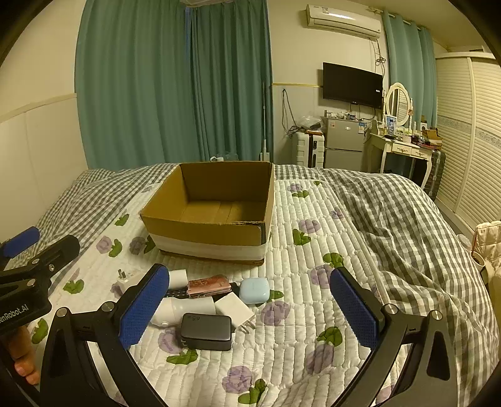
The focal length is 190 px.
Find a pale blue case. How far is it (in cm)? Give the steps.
Location: (254, 290)
Endpoints: (238, 291), (270, 291)
Apparent span = 270 - 238 = 32 px
Physical span ~ 5.0 cm
Depth = focal length * physical span / apparent span = 190 * 5.0 / 32 = 29.7 cm
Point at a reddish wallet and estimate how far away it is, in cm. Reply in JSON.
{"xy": [208, 285], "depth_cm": 28.7}
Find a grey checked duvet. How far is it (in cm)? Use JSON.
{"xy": [407, 238], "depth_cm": 25.2}
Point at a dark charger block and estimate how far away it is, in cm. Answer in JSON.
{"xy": [207, 331], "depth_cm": 20.8}
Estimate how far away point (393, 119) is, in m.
1.522
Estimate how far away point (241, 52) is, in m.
1.700
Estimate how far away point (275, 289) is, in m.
0.299
